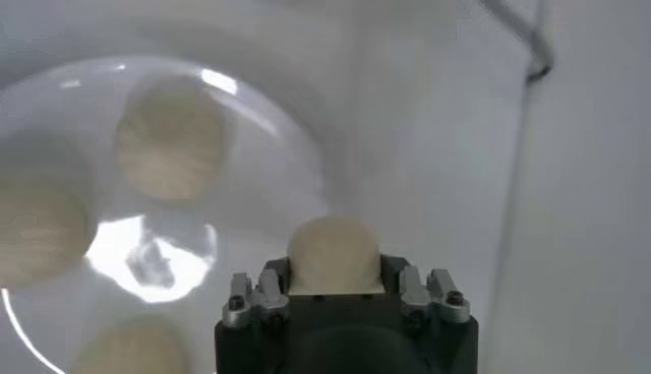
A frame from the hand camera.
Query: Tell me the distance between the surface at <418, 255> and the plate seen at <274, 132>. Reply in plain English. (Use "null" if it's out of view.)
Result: Somewhere around 7.5 in.
